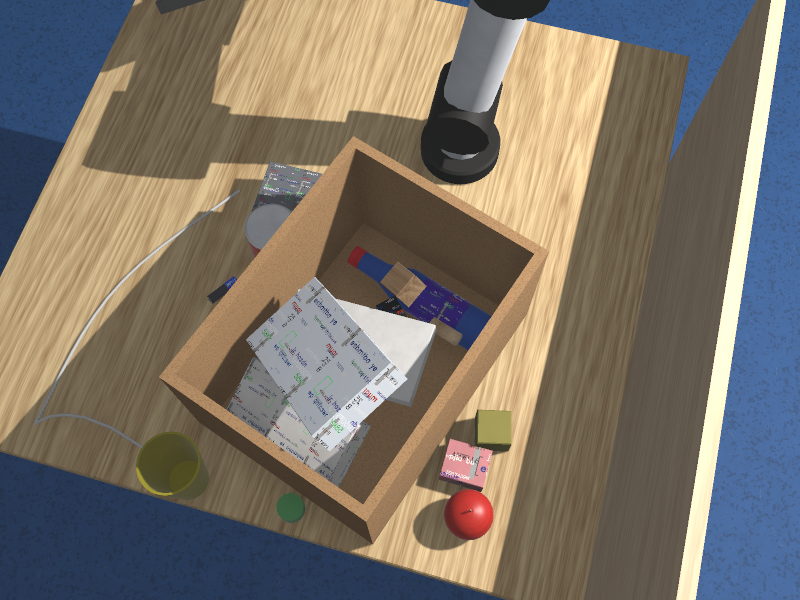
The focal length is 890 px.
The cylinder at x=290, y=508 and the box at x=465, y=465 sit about 24.2 cm from each other.
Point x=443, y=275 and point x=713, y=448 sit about 48.2 cm from each other.
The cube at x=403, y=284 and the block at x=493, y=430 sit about 23.8 cm from each other.
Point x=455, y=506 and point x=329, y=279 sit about 39.1 cm from each other.
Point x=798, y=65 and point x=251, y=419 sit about 209.7 cm from each other.
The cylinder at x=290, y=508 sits 118.9 cm from the camera.
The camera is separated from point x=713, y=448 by 101.1 cm.
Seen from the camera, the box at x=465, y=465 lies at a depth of 119.8 cm.
